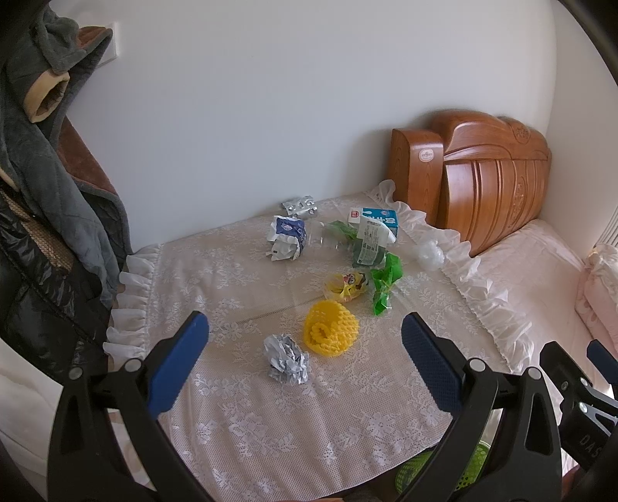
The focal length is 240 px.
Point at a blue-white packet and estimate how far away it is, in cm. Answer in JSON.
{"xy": [288, 234], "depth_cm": 44.2}
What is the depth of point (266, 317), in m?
0.376
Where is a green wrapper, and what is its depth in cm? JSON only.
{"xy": [385, 277], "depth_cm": 35.8}
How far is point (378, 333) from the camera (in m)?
0.342
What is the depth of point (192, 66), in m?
0.338
